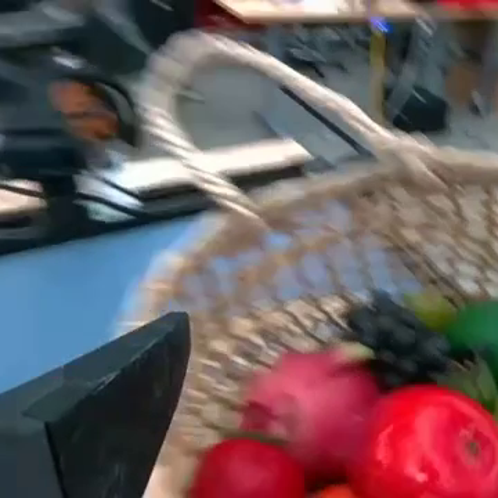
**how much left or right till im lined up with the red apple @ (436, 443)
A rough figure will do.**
right 5 cm

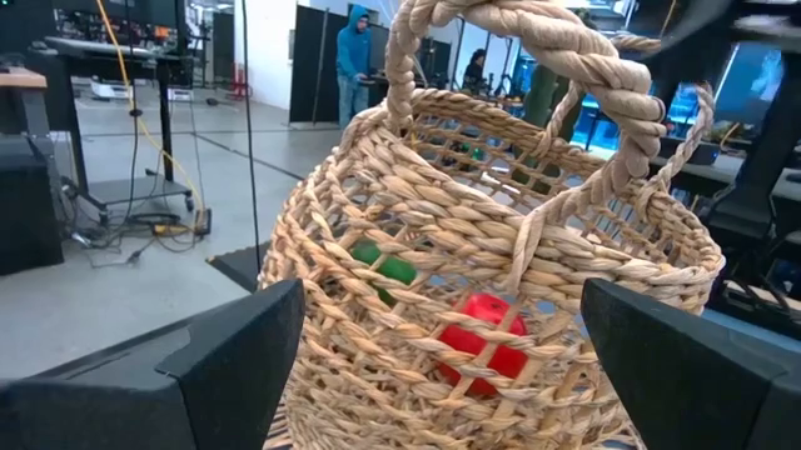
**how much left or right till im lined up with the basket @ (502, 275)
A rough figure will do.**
right 4 cm

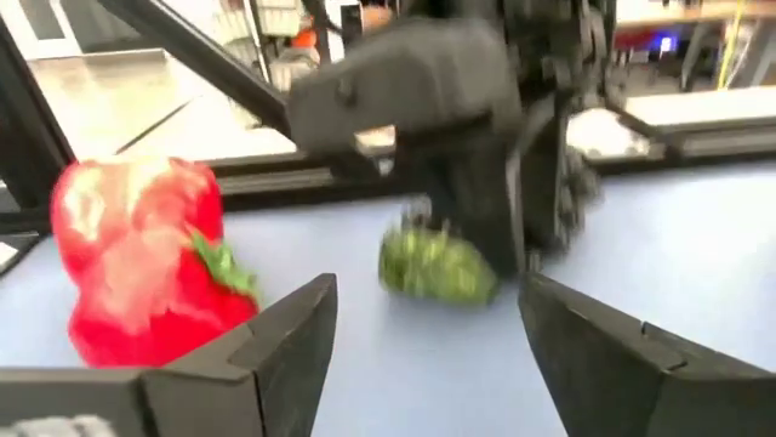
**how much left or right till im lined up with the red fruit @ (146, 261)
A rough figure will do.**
left 10 cm

